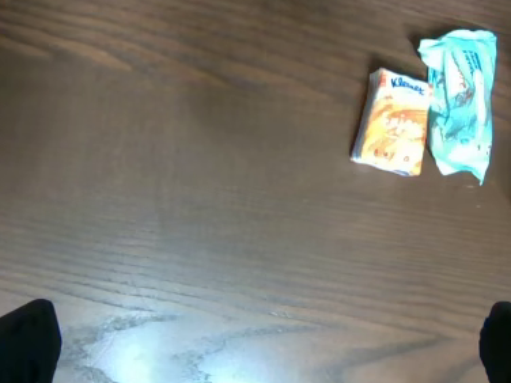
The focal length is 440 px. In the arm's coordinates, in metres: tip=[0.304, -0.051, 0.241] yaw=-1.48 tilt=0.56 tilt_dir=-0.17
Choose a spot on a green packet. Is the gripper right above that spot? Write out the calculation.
Green packet: pixel (458, 55)
Going straight down, the gripper lands at: (215, 240)
Error right in the image ~ 0.179 m
Error up in the image ~ 0.143 m
Image right, in the arm's axes = (cos(yaw), sin(yaw)) = (cos(-1.48), sin(-1.48)) = (0.091, -0.996)
Image up, in the arm's axes = (-sin(yaw), cos(yaw)) = (0.996, 0.091)
Move = error right * image right + error up * image up = 0.179 * (0.091, -0.996) + 0.143 * (0.996, 0.091) = (0.159, -0.165) m
Goal = tip + move = (0.304, -0.051) + (0.159, -0.165) = (0.463, -0.216) m
Length of the move = sqrt(0.159**2 + (-0.165)**2) = 0.229 m
Lined up (within 0.02 m)? 0.229 >= 0.02, so no
